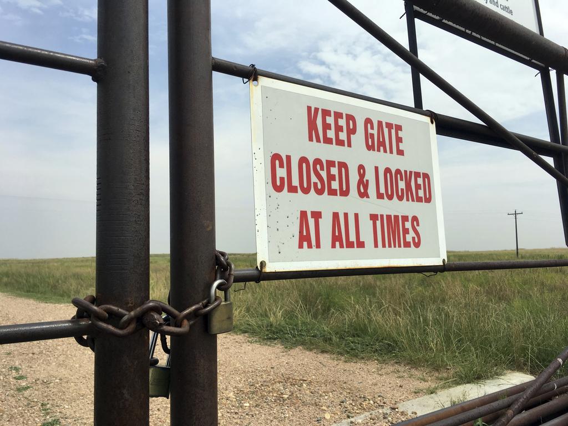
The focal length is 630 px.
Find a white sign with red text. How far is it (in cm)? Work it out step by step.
Position in the image: (341, 181)
Edges: (252, 121), (444, 251)
Size in pixels = sqrt((444 - 252)^2 + (251 - 121)^2) = 232 px
True size ≈ 41.6 cm
Distance from the camera = focal length * true size / size in pixels = 630 * 41.6 / 232 = 113.0 cm
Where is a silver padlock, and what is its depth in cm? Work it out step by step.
Position in the image: (158, 373)
Edges: (153, 333), (161, 396)
Size in pixels = sqrt((161 - 153)^2 + (396 - 333)^2) = 64 px
True size ≈ 9.7 cm
Distance from the camera = focal length * true size / size in pixels = 630 * 9.7 / 64 = 95.5 cm
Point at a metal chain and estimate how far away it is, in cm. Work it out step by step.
Position in the image: (150, 310)
Edges: (75, 338), (232, 283)
Size in pixels = sqrt((232 - 75)^2 + (338 - 283)^2) = 166 px
True size ≈ 22.2 cm
Distance from the camera = focal length * true size / size in pixels = 630 * 22.2 / 166 = 84.3 cm
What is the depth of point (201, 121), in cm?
94.0
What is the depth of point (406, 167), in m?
1.256
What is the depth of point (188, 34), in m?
0.947
